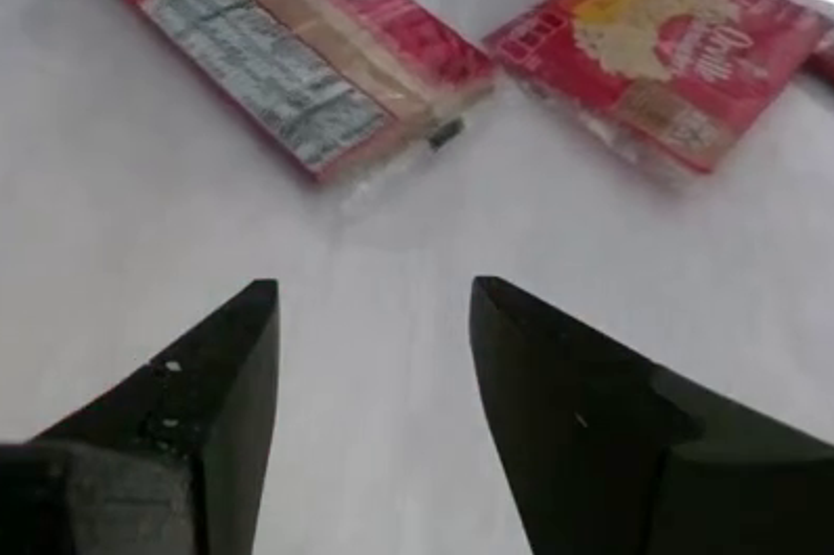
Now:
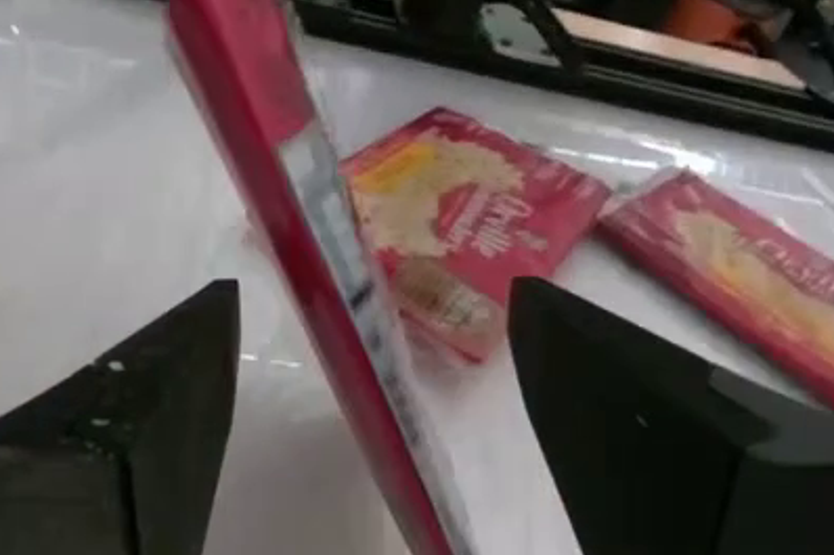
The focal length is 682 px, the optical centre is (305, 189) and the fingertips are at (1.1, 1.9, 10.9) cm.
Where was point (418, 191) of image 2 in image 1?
[637, 21]
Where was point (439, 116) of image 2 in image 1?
out of view
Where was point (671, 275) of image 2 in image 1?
out of view
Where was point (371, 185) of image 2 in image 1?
[591, 14]
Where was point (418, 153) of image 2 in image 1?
out of view
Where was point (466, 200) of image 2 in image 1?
[684, 30]
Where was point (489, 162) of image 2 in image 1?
out of view
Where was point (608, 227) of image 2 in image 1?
[825, 61]
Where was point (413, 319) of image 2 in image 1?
[643, 133]
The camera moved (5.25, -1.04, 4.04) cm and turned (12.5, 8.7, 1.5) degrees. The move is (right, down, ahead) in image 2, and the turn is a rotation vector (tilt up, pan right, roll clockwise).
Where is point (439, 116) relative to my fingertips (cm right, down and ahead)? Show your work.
In image 1: out of view, so can't triangulate
Depth by eye ≈ 36.5 cm
Right of the camera = (x - centre x) * depth / focal length = (439 - 305) * 36.5 / 682 = 7.2 cm
Down from the camera = (y - centre y) * depth / focal length = (116 - 189) * 36.5 / 682 = -3.9 cm
Offset = (right, down, depth) - fingertips = (7.2, -3.9, 36.5) - (1.1, 1.9, 10.9) = (6.1, -5.8, 25.6) cm
Between the fingers? no
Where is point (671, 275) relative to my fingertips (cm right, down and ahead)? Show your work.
In image 1: out of view, so can't triangulate
Depth by eye ≈ 30.3 cm
Right of the camera ≈ 16.4 cm
Down from the camera ≈ 3.9 cm
Offset = (right, down, depth) - fingertips = (16.4, 3.9, 30.3) - (1.1, 1.9, 10.9) = (15.3, 2.0, 19.4) cm
Between the fingers? no
